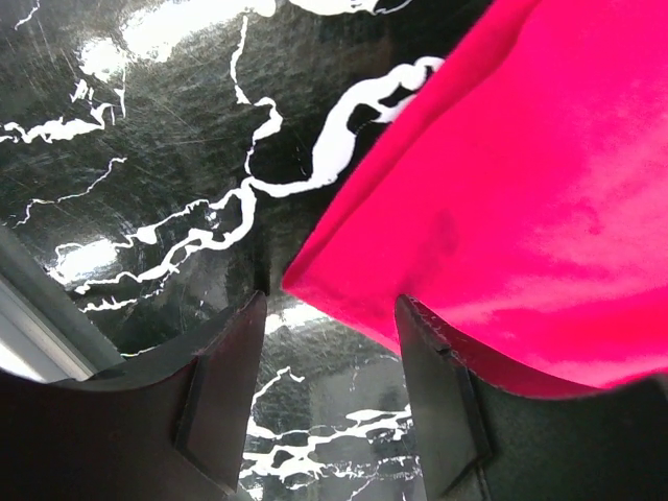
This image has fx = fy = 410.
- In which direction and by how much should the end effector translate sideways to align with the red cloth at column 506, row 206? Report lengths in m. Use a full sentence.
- The sideways correction needed to align the end effector with the red cloth at column 506, row 206 is 0.057 m to the right.
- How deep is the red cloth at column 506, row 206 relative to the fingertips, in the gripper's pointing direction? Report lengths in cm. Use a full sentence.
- The forward distance from the fingertips along the gripper's pointing direction to the red cloth at column 506, row 206 is 1.5 cm.
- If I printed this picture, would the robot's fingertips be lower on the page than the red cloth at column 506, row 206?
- Yes.
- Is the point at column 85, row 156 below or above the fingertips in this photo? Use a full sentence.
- The point at column 85, row 156 appears above the fingertips in the photo.
